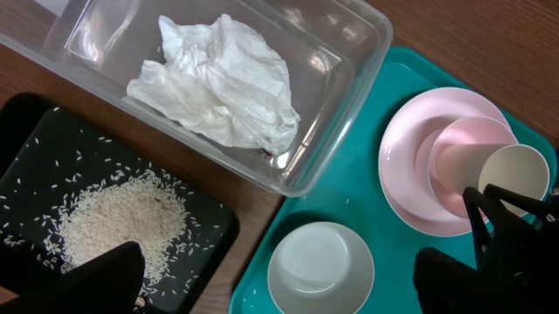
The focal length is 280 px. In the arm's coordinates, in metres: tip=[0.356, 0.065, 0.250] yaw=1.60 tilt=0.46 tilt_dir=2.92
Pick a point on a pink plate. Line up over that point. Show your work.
Pink plate: pixel (447, 104)
Where the gripper would land: (253, 182)
Gap right in the picture ~ 0.244 m
Gap up in the picture ~ 0.101 m
Picture right, in the arm's axes = (cos(yaw), sin(yaw)) = (cos(1.60), sin(1.60)) = (-0.029, 1.000)
Picture up, in the arm's axes = (-sin(yaw), cos(yaw)) = (-1.000, -0.029)
Move = gap right * picture right + gap up * picture up = 0.244 * (-0.029, 1.000) + 0.101 * (-1.000, -0.029) = (-0.108, 0.241) m
New position = tip + move = (0.356, 0.065) + (-0.108, 0.241) = (0.248, 0.306) m
Length of the move = sqrt((-0.108)**2 + 0.241**2) = 0.264 m
Lined up already (within 0.02 m)? 0.264 >= 0.02, so no
